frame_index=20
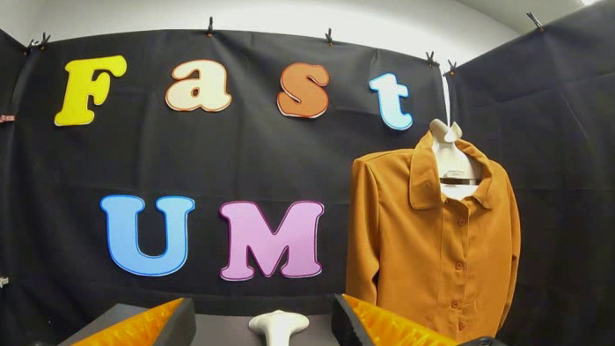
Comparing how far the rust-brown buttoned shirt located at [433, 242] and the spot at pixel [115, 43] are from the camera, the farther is the spot at pixel [115, 43].
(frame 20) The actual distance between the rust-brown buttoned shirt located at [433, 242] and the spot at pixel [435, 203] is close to 3.2 inches.
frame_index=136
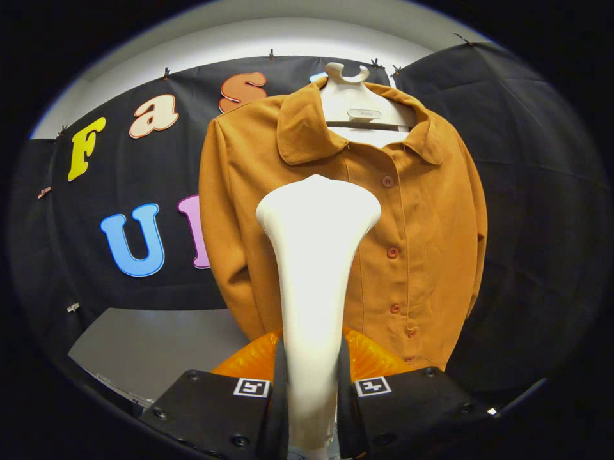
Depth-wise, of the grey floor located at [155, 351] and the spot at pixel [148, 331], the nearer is the grey floor located at [155, 351].
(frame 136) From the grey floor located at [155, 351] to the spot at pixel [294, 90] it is 43.3 inches.
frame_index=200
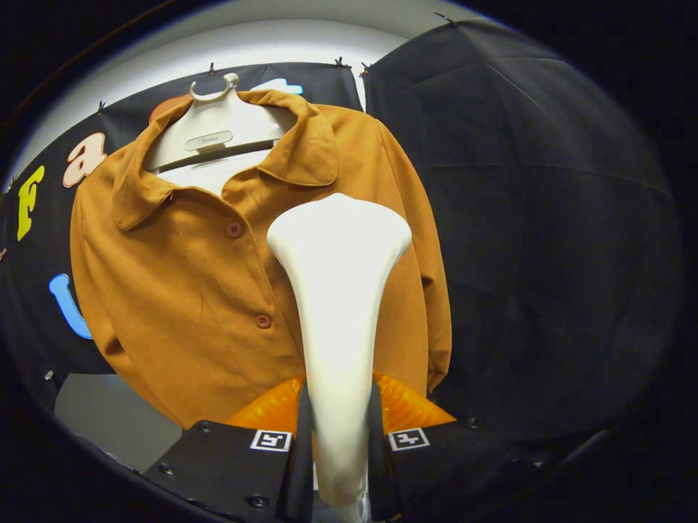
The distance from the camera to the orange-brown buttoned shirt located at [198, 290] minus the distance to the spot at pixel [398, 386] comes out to 3.2 inches.
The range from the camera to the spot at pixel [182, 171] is 7.1 inches.
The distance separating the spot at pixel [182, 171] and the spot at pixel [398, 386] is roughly 10.8 inches.
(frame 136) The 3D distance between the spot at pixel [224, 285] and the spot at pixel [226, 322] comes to 7.2 inches.
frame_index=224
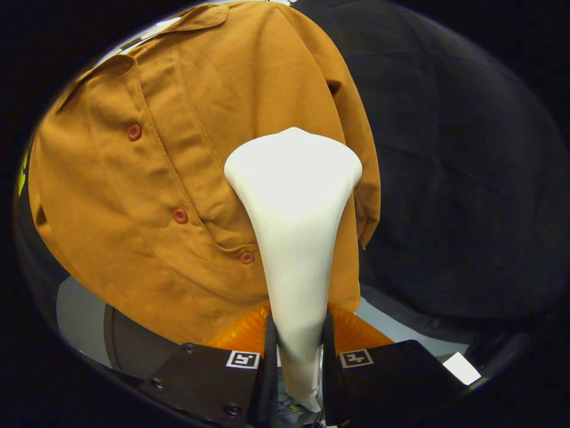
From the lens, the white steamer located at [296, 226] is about 4.0 inches away.
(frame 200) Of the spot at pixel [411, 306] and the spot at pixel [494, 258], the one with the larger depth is the spot at pixel [494, 258].
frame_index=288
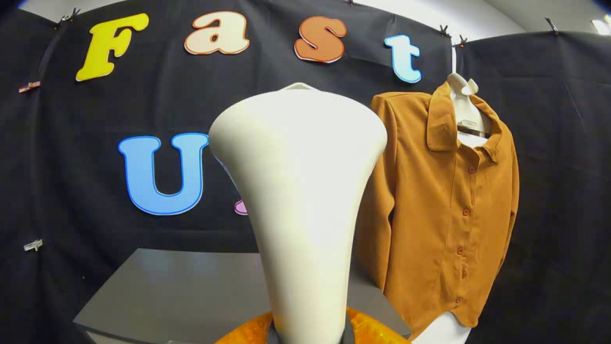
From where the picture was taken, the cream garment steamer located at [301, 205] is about 3.9 inches away.
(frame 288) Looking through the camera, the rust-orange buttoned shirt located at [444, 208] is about 17.4 inches away.
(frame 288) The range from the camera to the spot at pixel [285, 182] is 4.0 inches.
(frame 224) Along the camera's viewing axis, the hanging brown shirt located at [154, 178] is 5.6 inches out.
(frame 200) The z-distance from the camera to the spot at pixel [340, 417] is 3.7 inches.
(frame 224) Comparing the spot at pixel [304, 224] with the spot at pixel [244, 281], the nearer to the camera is the spot at pixel [304, 224].
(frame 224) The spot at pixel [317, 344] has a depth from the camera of 3.8 inches.
